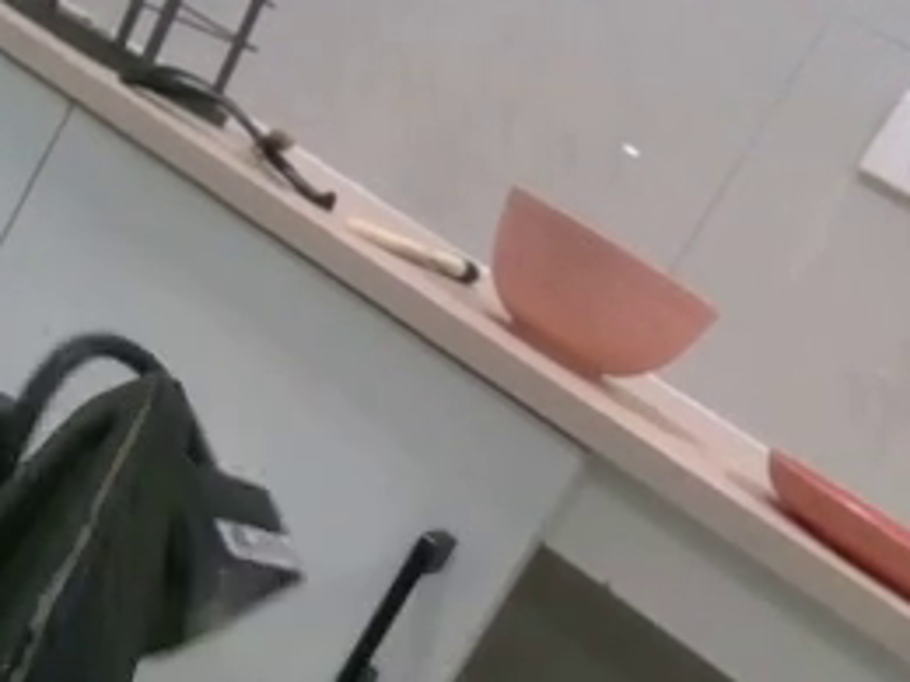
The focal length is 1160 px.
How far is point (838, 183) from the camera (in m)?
1.095
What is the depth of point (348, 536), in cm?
60.8
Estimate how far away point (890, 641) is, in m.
0.502
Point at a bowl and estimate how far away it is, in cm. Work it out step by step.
Position in the image: (600, 288)
Endpoints: (493, 246), (676, 356)
Size in pixels = sqrt((676 - 493)^2 + (356 - 246)^2) = 214 px
True size ≈ 12.3 cm
Distance = focal length * true size / size in pixels = 1160 * 12.3 / 214 = 66.7 cm
